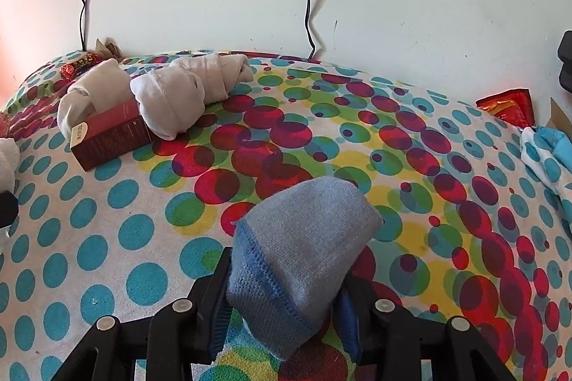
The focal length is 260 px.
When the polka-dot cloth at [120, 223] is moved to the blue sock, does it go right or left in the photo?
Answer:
right
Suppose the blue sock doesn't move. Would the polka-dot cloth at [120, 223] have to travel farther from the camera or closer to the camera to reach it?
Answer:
closer
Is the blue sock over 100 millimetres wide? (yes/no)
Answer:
no
